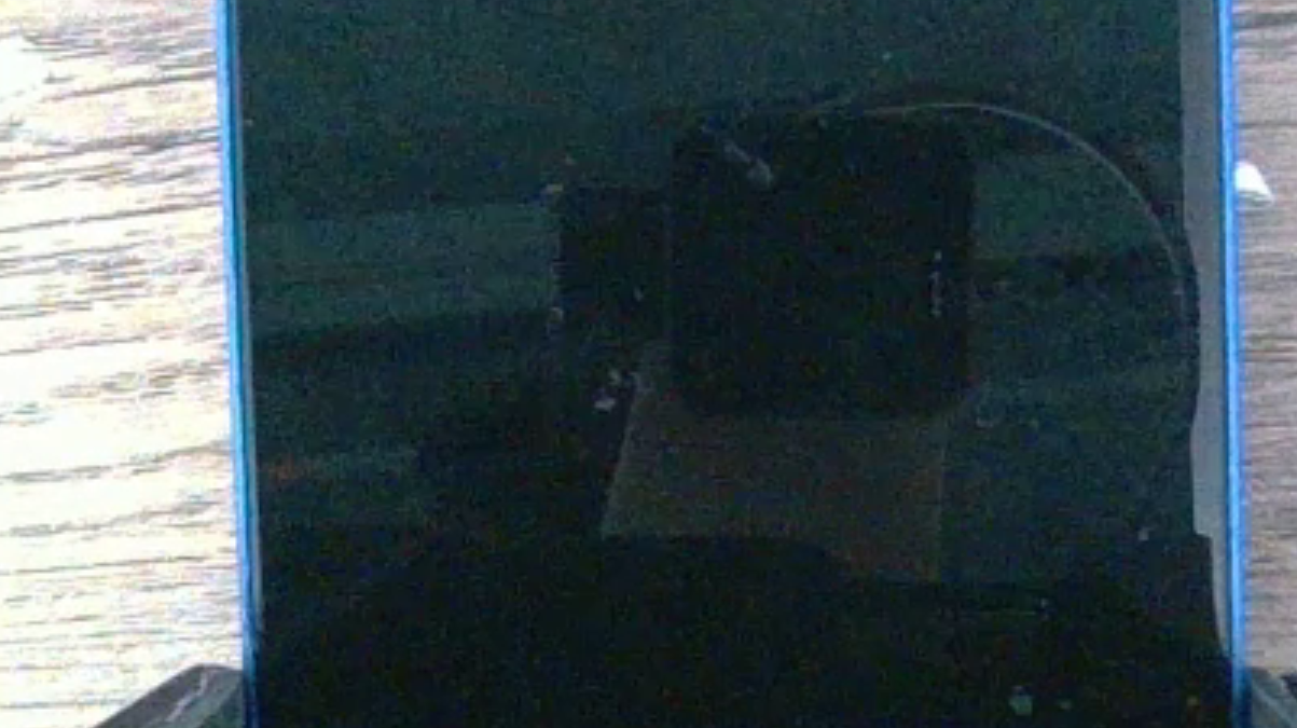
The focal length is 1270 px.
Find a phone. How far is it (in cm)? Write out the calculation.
Location: (729, 127)
Edges: (236, 426), (1235, 403)
Size in pixels = √((1235 - 236)² + (426 - 403)²) = 999 px
Physical size ≈ 7.0 cm
Distance from the camera = focal length · physical size / size in pixels = 1270 · 7.0 / 999 = 8.9 cm
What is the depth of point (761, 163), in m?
0.09
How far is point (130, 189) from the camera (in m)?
0.11
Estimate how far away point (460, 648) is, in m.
0.09
